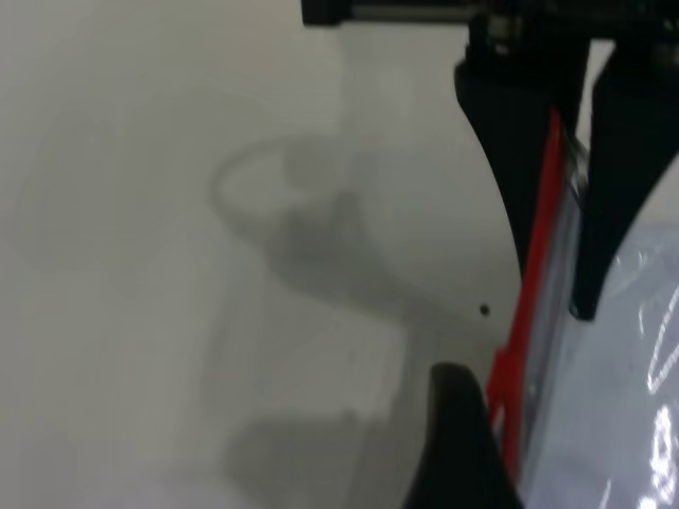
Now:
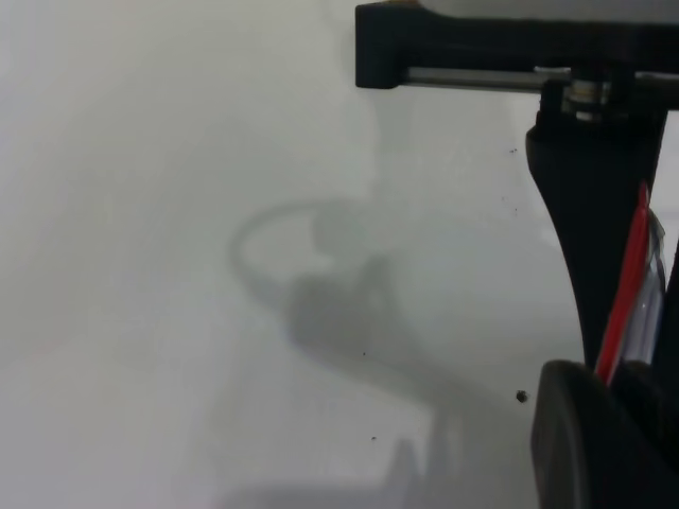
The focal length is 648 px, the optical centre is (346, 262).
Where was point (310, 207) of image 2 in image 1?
[281, 145]
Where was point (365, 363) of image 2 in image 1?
[340, 289]
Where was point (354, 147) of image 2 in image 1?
[321, 84]
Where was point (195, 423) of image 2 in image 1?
[188, 351]
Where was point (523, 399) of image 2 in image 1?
[486, 312]
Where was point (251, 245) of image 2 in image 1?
[228, 185]
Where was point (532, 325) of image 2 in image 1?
[493, 245]
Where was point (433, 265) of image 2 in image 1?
[400, 195]
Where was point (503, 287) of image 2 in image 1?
[466, 212]
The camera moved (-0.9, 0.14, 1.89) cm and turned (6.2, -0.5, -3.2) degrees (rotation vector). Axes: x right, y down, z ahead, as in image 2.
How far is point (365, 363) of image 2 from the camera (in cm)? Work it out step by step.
Match in image 1: (340, 289)
Lens distortion: small
Without the rotation = (340, 289) rotated by (-6.2, 0.5, 3.2) degrees = (342, 360)
Shift in x = 342 - 365 = -23 px
Pixels from centre = 342 - 346 = -4 px
Depth = (focal length * move right - pixels from centre * move ahead) / shift = (648 * (-0.9) - (-4) * 1.89) / (-23) = (-583.2 - (-7.56)) / (-23) = -575.64 / (-23) = 25.0 cm
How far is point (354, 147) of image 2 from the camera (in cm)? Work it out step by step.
Match in image 1: (321, 84)
Lens distortion: small
Without the rotation = (321, 84) rotated by (-6.2, 0.5, 3.2) degrees = (335, 157)
Shift in x = 335 - 354 = -19 px
Pixels from centre = 335 - 346 = -11 px
Depth = (focal length * move right - pixels from centre * move ahead) / shift = (648 * (-0.9) - (-11) * 1.89) / (-19) = (-583.2 - (-20.79)) / (-19) = -562.41 / (-19) = 29.6 cm
